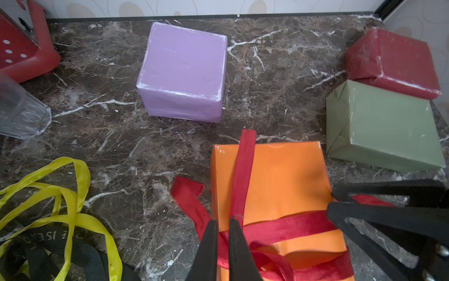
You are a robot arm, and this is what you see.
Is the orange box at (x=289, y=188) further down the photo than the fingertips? No
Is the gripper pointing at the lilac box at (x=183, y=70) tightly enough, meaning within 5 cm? No
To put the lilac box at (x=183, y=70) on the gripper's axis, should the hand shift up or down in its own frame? Up
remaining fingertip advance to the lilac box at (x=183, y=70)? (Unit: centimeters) About 20.9 cm
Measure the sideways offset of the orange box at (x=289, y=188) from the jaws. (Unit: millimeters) Right by 76 mm
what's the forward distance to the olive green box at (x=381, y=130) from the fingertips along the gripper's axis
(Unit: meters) About 0.192 m
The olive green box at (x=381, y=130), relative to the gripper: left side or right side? Right
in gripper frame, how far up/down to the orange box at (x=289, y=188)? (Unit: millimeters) Down by 39 mm
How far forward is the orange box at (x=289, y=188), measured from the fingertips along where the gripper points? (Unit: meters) About 0.074 m
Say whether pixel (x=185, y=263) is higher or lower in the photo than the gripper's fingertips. Lower
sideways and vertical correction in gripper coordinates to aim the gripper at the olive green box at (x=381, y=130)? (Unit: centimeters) Right by 28.1 cm and down by 2.2 cm
